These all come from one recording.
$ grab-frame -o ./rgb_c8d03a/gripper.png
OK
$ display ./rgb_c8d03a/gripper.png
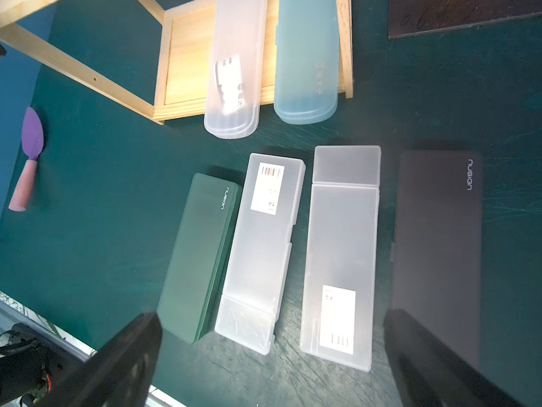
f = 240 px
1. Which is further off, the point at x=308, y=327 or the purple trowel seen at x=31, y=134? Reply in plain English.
The purple trowel seen at x=31, y=134 lies farther out.
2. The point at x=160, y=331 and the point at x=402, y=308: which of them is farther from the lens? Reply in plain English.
The point at x=402, y=308 is the farther one.
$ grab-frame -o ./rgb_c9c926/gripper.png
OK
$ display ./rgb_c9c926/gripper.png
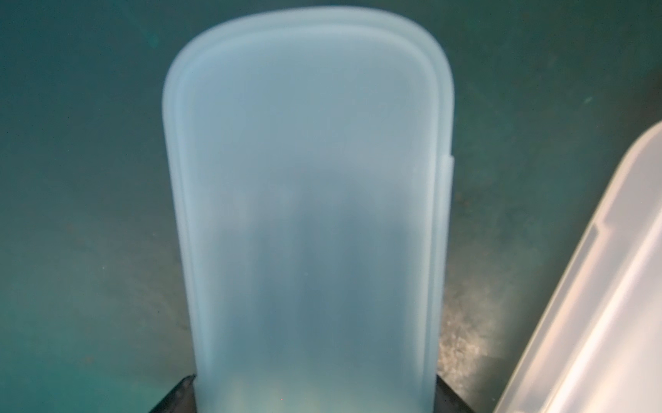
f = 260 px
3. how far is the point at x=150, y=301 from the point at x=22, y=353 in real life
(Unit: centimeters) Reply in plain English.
It's about 7cm.
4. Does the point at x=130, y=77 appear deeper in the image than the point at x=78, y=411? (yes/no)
no
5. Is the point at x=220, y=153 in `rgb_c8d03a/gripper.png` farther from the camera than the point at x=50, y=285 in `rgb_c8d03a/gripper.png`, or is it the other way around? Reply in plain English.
My answer is the point at x=50, y=285 in `rgb_c8d03a/gripper.png`.
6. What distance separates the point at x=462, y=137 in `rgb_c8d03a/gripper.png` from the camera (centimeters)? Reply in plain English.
The depth is 26cm.
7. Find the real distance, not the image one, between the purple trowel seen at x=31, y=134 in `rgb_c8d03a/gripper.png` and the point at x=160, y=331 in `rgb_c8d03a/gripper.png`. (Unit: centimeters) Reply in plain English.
About 67cm apart.
